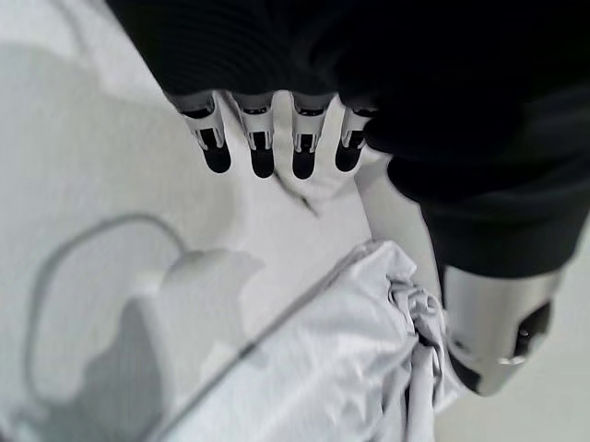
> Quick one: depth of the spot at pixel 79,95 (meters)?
About 0.213 meters.
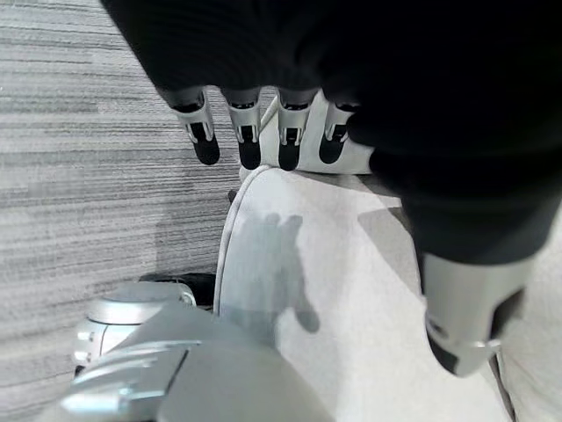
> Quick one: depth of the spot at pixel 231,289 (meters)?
About 0.255 meters.
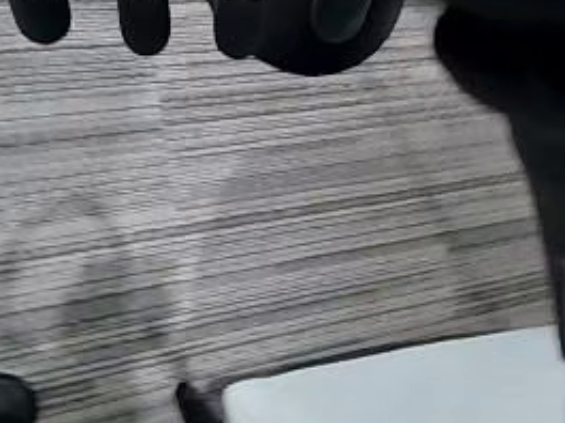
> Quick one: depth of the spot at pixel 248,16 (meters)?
About 0.176 meters.
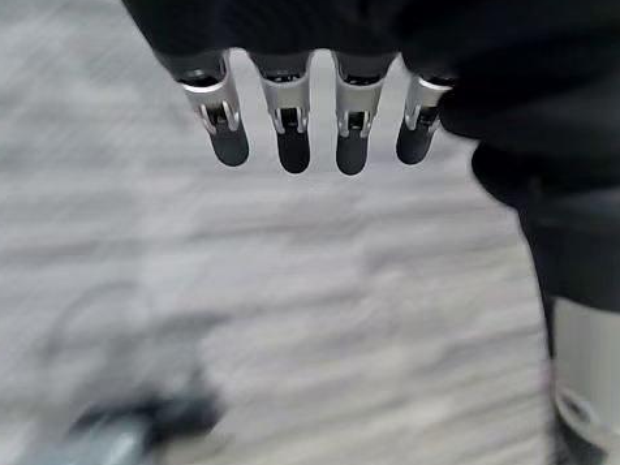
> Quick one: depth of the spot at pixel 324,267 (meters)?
About 0.685 meters.
